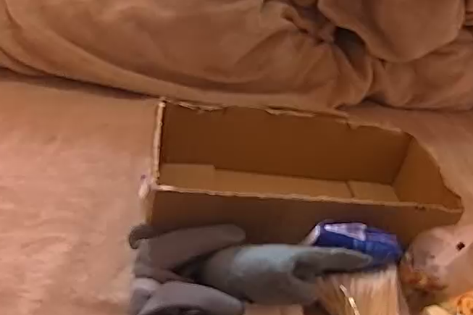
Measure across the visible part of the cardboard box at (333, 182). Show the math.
Actual size ≈ 27.5 cm
Opposite edges: (154, 163), (458, 196)
Apparent size = sqrt((458 - 154)^2 + (196 - 163)^2) = 306 px
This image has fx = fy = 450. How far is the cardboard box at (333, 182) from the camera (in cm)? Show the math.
Distance from the camera = focal length * actual size / apparent size = 450 * 27.5 / 306 = 40.4 cm
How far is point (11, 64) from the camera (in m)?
0.487
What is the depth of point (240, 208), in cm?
30.1
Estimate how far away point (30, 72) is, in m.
0.501
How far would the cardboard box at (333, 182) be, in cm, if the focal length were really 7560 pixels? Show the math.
Distance from the camera = focal length * actual size / apparent size = 7560 * 27.5 / 306 = 679.4 cm
